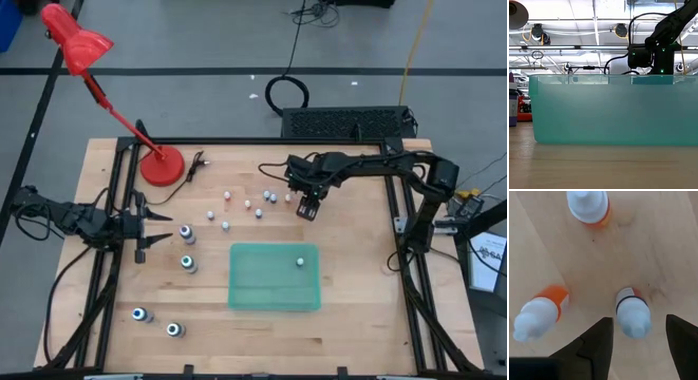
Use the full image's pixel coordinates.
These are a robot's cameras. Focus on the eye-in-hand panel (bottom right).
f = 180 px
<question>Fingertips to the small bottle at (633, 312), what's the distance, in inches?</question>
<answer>1.1 in.</answer>
